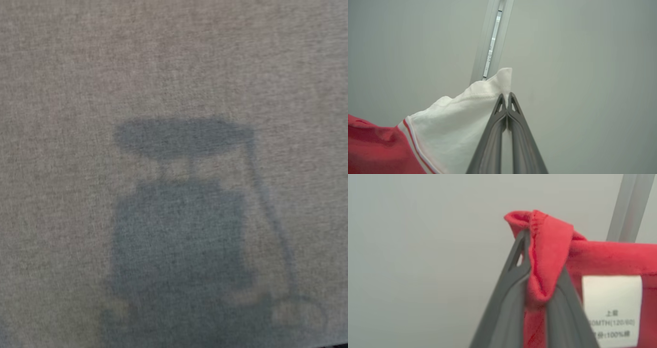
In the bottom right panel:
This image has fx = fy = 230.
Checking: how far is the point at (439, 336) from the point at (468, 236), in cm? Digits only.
17
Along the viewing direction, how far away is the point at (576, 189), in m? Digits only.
0.33
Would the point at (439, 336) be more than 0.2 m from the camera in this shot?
yes
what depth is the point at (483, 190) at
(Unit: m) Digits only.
0.31
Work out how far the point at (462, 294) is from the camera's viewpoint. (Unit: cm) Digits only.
37
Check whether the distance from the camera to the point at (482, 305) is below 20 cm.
no
